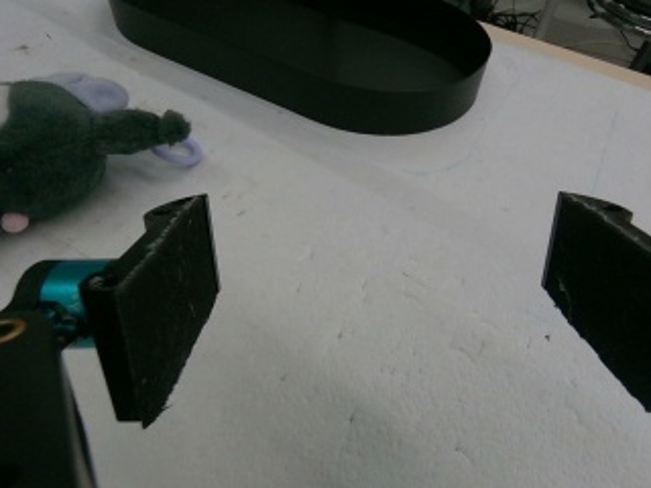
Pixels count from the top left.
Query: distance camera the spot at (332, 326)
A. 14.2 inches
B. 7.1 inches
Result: B. 7.1 inches
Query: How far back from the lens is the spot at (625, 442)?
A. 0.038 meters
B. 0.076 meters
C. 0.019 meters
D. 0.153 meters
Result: D. 0.153 meters
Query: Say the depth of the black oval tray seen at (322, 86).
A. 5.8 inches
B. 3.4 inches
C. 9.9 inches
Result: C. 9.9 inches
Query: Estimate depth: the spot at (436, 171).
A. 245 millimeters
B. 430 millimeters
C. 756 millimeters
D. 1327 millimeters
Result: A. 245 millimeters
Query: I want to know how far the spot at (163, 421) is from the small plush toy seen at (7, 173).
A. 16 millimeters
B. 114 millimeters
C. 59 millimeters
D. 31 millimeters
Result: B. 114 millimeters
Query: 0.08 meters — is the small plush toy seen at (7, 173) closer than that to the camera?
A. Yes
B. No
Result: B. No
